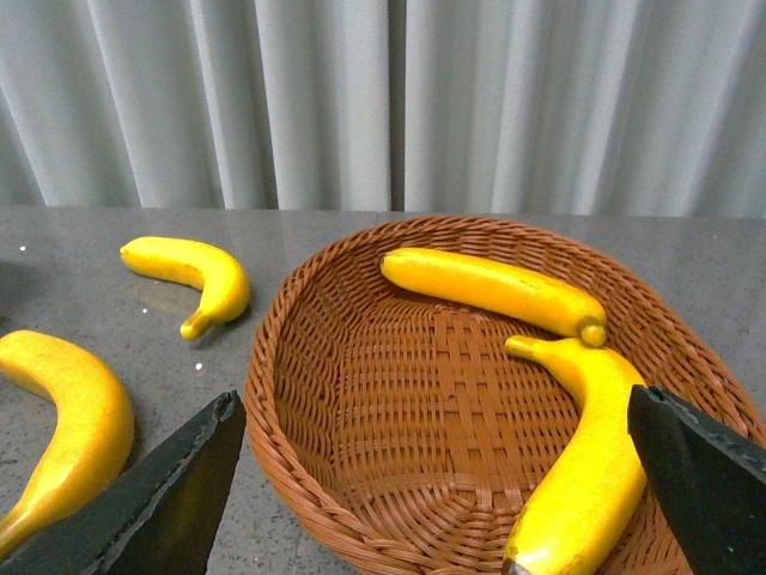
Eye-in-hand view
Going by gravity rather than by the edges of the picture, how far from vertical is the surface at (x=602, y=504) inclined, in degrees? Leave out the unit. 75
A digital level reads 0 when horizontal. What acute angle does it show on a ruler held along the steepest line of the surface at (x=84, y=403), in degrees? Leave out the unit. 3
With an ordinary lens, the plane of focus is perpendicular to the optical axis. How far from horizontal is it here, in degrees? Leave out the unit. 61
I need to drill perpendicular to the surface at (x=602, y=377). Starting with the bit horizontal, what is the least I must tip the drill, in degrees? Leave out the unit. 67
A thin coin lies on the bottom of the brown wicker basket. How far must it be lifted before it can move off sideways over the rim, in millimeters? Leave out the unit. 58
